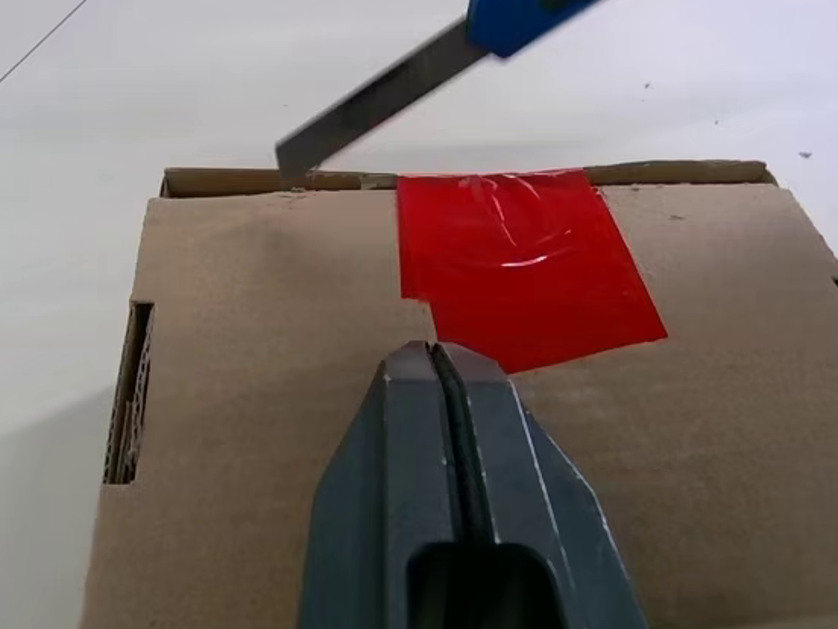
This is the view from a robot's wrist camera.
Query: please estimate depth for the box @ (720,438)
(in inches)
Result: 4.0in
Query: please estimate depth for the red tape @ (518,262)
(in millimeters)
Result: 128mm
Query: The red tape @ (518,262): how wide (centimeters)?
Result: 5.0cm
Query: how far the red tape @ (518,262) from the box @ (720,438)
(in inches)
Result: 2.0in
